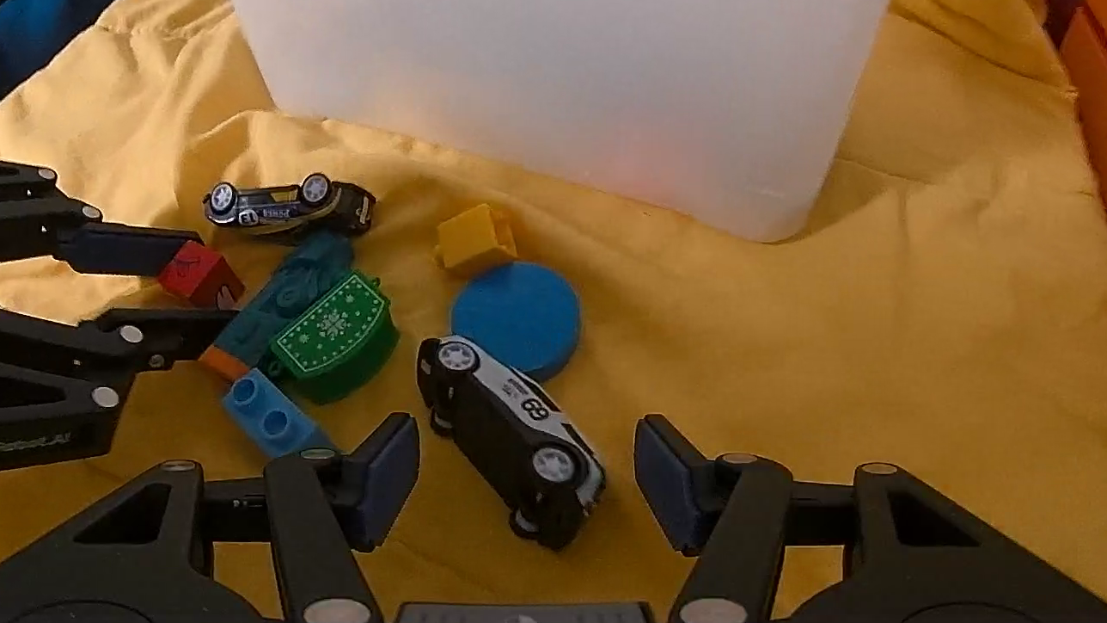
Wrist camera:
Q1. right or left: where does the car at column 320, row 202 have to go to get to the blue disc?
1: right 2: left
A1. 1

Q2. which way does the blue disc move in the image to get to the car, up or down?
1: down 2: up
A2. 2

Q3. How far should the blue disc at column 520, row 311 move left/right, up/down and forward/back, in the camera's frame, to reach where the small yellow block at column 473, row 241 is?
1: left: 1.5 centimetres / up: 2.1 centimetres / forward: 0.6 centimetres 2: left: 1.5 centimetres / down: 2.1 centimetres / forward: 0.6 centimetres
A3. 1

Q4. Can you confirm whether the small yellow block at column 473, row 241 is wider than 6.2 centimetres?
1: Yes 2: No
A4. 2

